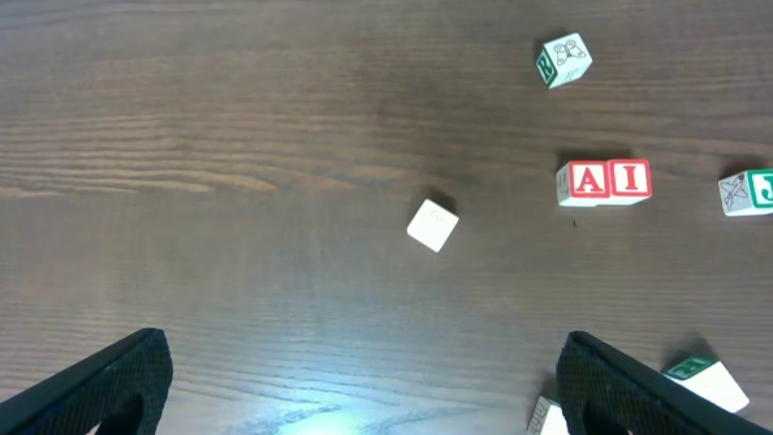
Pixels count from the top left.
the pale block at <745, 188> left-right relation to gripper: right
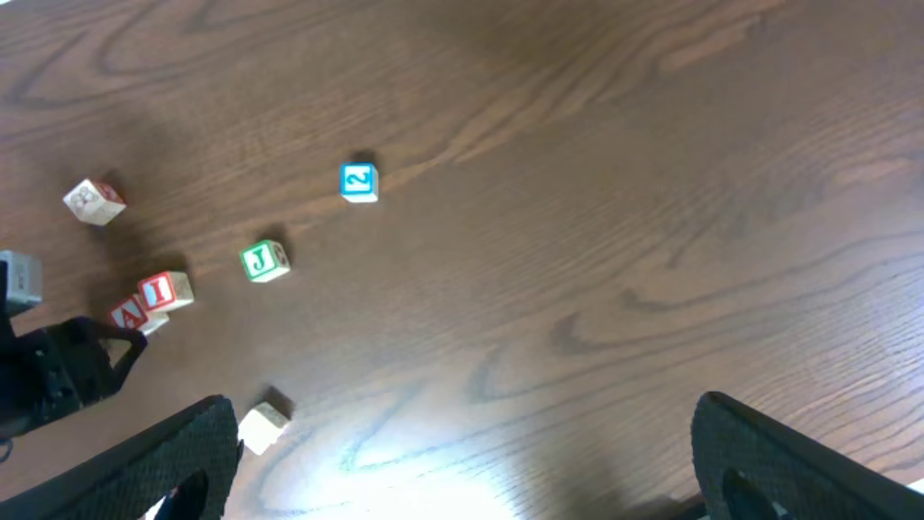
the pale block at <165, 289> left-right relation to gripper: left
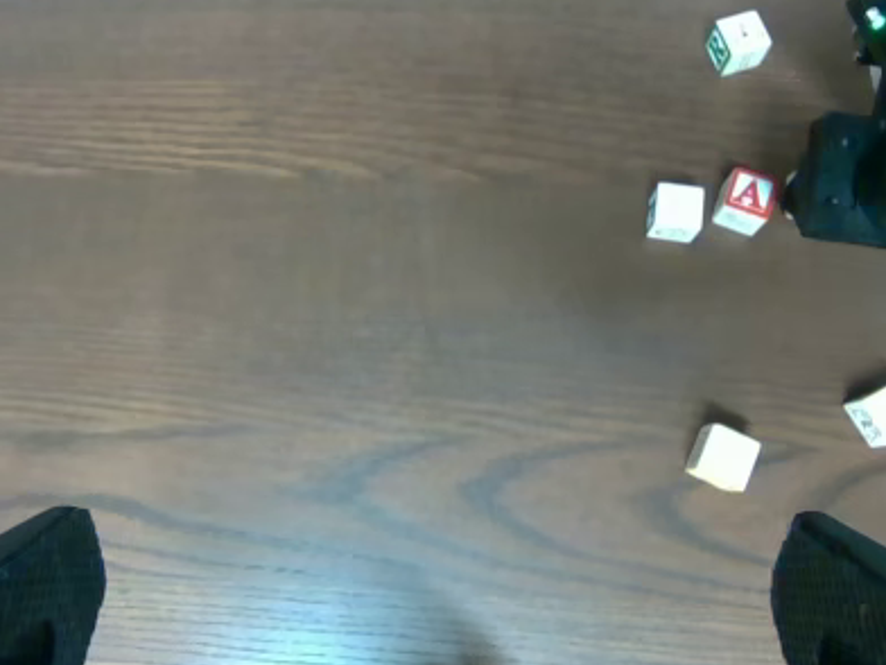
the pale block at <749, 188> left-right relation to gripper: right
